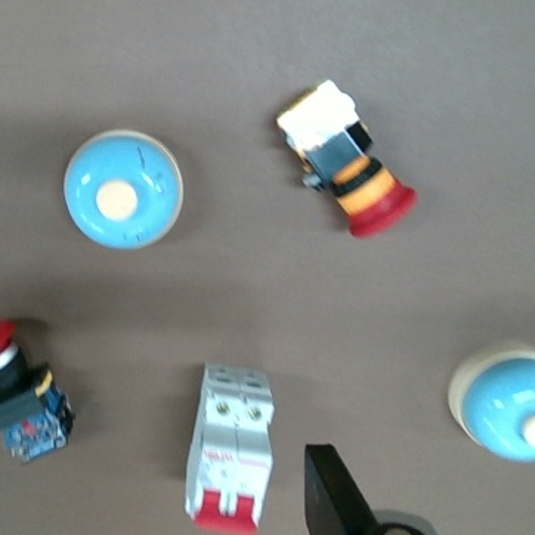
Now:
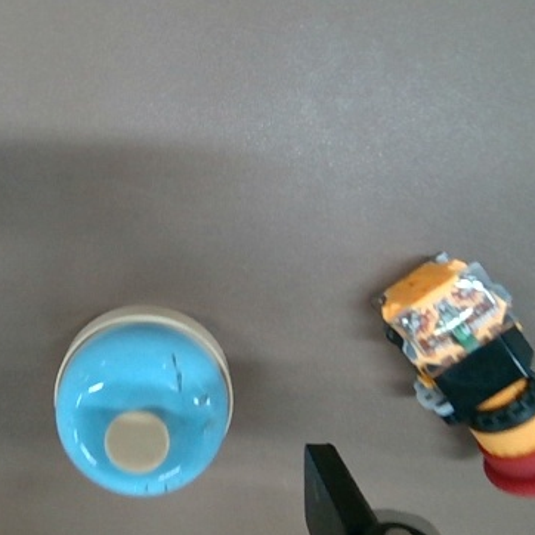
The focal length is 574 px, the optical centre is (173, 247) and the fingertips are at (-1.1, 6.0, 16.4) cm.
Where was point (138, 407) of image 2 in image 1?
[117, 180]
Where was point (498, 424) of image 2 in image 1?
[349, 189]
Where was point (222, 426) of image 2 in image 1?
[174, 200]
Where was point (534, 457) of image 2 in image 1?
[372, 208]
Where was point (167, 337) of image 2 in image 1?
[135, 141]
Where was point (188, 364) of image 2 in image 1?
[149, 155]
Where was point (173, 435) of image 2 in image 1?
[141, 195]
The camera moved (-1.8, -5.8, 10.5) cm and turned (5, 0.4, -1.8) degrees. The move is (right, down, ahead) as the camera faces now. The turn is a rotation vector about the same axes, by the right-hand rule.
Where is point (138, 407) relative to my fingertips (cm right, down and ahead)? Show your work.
Same point in image 1: (117, 180)
Lens distortion: small
Corrected for the turn = (117, 180) rotated by (-5, -0.4, 1.8) degrees = (115, 229)
Disparity in y = 229 - 407 = -178 px
Pixels from centre = 229 - 247 = -18 px
Depth = (focal length × move down - pixels from centre × move ahead) / disparity = (574 × (-5.8) - (-18) × 10.5) / (-178) = (-3329.2 - (-189)) / (-178) = -3140.2 / (-178) = 17.6 cm
Right of the camera = (x - centre x) × depth / focal length = (138 - 173) × 17.6 / 574 = -1.1 cm
Down from the camera = (y - centre y) × depth / focal length = (407 - 247) × 17.6 / 574 = 4.9 cm
From the fingertips = (right, down, depth) - fingertips = (-1.1, 4.9, 17.6) - (-1.1, 6.0, 16.4) = (0.0, -1.1, 1.2) cm
Between the fingers? maybe
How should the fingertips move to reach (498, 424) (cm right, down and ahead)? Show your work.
Same point in image 1: (349, 189)
Lens distortion: small
Corrected for the turn = (349, 189) rotated by (-5, -0.4, 1.8) degrees = (345, 245)
Disparity in y = 245 - 424 = -179 px
Pixels from centre = 245 - 247 = -2 px
Depth = (focal length × move down - pixels from centre × move ahead) / disparity = (574 × (-5.8) - (-2) × 10.5) / (-179) = (-3329.2 - (-21)) / (-179) = -3308.2 / (-179) = 18.5 cm
Right of the camera ≈ 10.6 cm
Down from the camera ≈ 5.8 cm
From the fingertips = (right, down, depth) - fingertips = (10.6, 5.8, 18.5) - (-1.1, 6.0, 16.4) = (11.7, -0.2, 2.1) cm
Between the fingers? no
